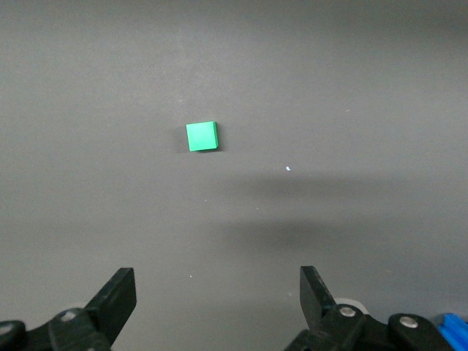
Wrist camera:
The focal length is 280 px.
how much up/down does the arm need to go, in the end effector's frame, to face the green cube located at (202,134) straight on
up by 101 mm
how much do we shift the wrist sideways to center the fingers on the green cube located at (202,134)
left by 35 mm
Is the gripper going to be short of the green cube located at (202,134) even after moving 110 mm in the direction it points?
yes
